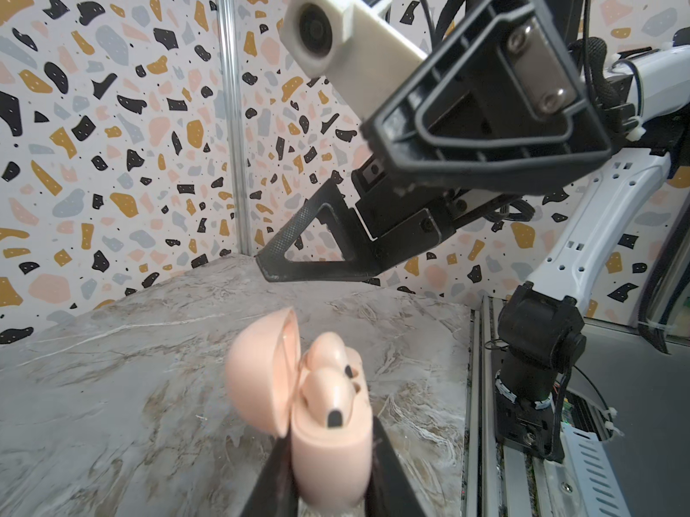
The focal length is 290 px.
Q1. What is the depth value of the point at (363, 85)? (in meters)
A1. 0.165 m

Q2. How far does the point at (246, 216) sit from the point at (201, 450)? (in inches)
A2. 28.5 in

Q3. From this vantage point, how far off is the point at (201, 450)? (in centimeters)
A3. 31.8 cm

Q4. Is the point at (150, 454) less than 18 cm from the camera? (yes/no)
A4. no

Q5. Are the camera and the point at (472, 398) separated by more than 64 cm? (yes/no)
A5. no

